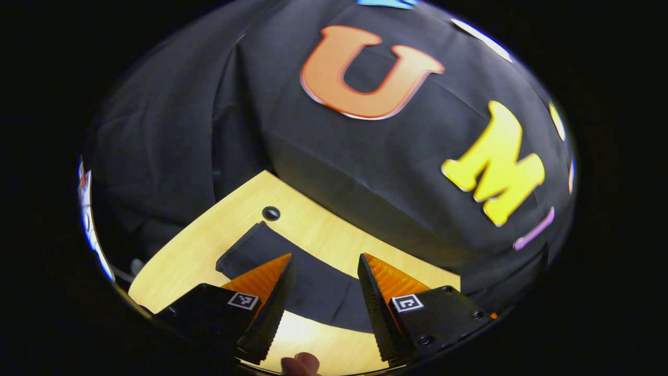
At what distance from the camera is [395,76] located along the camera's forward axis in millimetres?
231

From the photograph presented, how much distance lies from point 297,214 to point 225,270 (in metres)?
0.292

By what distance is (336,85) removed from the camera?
11.08 inches

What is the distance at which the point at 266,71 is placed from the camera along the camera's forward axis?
291 millimetres

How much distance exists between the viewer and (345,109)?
1.014 feet

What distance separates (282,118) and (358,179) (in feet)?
0.848

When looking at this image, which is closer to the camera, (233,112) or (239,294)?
(239,294)

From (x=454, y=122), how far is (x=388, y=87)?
0.153m

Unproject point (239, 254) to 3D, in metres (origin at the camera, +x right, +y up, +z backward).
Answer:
(-0.223, -0.172, -0.327)

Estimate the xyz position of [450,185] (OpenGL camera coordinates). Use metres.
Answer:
(0.274, 0.014, -0.319)

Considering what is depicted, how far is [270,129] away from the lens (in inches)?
15.70

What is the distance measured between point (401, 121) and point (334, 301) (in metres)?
0.497

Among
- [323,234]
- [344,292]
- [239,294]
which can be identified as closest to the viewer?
[239,294]

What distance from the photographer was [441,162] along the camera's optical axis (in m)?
0.300

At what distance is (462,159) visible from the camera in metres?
0.276

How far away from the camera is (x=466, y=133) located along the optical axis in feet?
0.791

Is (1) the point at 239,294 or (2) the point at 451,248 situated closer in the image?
(1) the point at 239,294

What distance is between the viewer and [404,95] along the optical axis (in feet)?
0.823

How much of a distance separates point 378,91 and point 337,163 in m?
0.213

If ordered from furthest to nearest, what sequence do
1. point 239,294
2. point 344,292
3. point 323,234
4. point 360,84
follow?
point 323,234
point 344,292
point 360,84
point 239,294

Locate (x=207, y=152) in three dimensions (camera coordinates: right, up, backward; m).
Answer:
(-0.473, 0.164, -0.485)

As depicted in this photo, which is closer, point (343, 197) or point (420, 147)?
point (420, 147)

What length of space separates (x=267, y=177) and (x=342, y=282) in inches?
17.57
